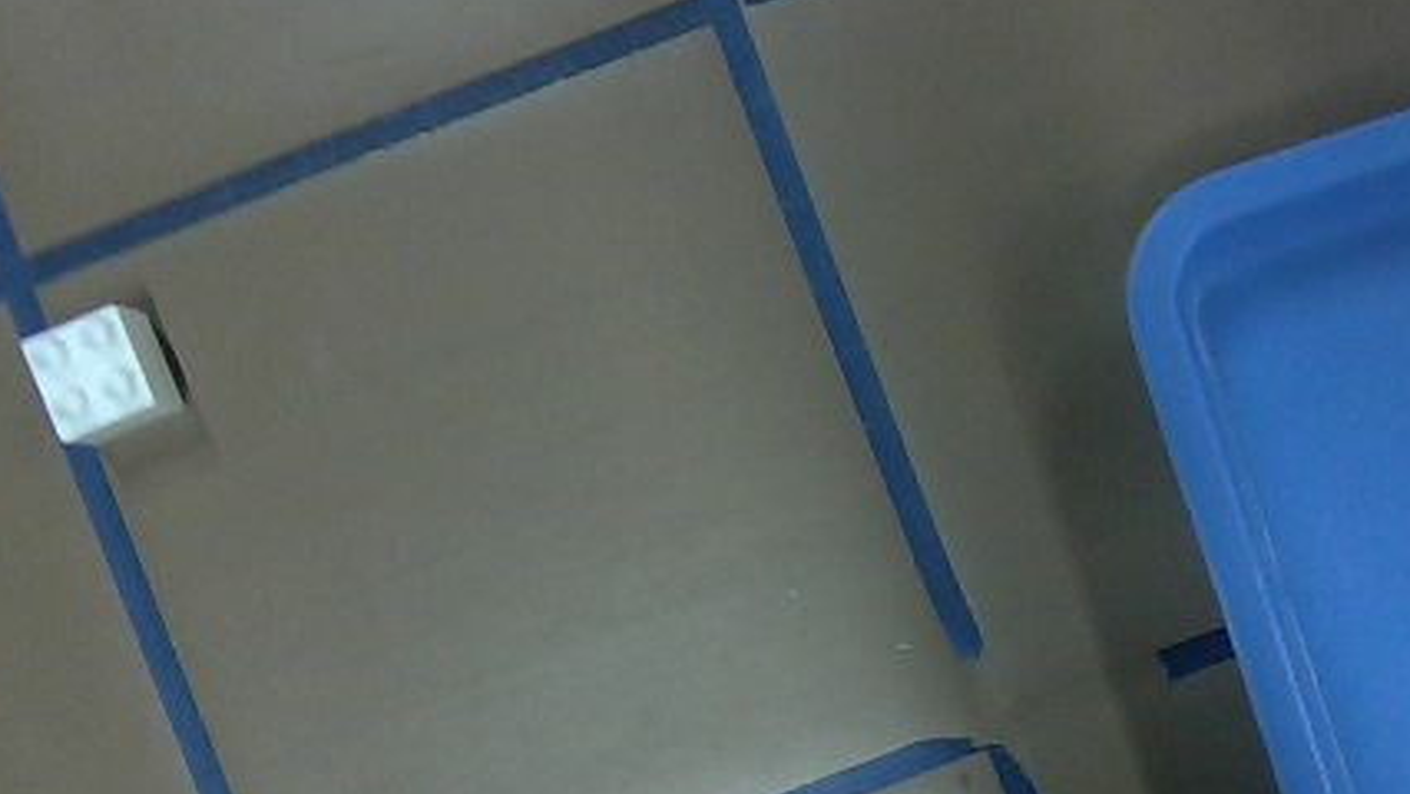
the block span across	37 millimetres
